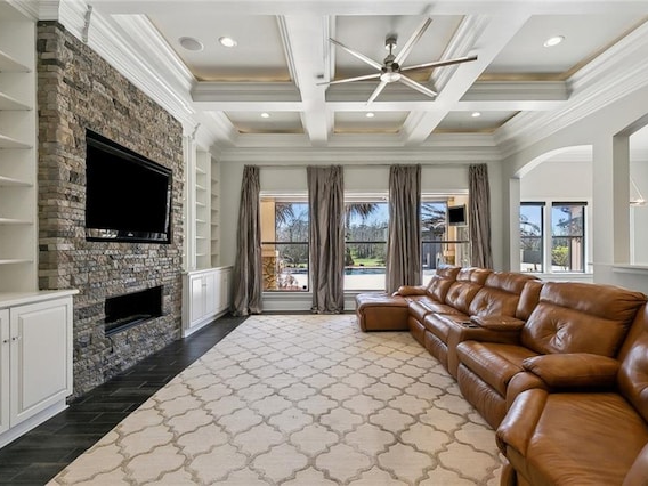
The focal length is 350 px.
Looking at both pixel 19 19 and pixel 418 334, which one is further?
pixel 418 334

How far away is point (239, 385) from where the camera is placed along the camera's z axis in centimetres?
324

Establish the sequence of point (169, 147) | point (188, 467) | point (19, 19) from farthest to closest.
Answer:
point (169, 147) → point (19, 19) → point (188, 467)

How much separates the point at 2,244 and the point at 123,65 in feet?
6.61

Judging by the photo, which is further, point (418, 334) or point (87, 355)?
point (418, 334)

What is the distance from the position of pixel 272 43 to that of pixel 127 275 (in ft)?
9.50

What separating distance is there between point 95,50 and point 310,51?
1960mm

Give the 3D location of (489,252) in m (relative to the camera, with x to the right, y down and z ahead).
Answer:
(3.31, 0.19, 6.83)

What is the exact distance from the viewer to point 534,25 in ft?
11.1

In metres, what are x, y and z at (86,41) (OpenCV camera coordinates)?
(-2.05, -1.74, 3.04)

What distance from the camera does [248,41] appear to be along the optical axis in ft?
12.1

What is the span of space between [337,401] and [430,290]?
10.5 ft

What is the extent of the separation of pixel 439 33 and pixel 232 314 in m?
5.54

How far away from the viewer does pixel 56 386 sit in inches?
104

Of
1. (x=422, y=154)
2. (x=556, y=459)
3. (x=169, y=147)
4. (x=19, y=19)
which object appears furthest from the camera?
(x=422, y=154)

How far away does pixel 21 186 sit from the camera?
2727 millimetres

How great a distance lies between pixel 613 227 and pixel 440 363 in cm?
275

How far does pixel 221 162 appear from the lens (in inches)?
275

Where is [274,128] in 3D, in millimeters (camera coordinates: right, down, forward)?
(-898, -2090, 6344)

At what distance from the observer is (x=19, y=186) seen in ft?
8.95

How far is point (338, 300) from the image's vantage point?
6808mm

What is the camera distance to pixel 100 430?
2.45m
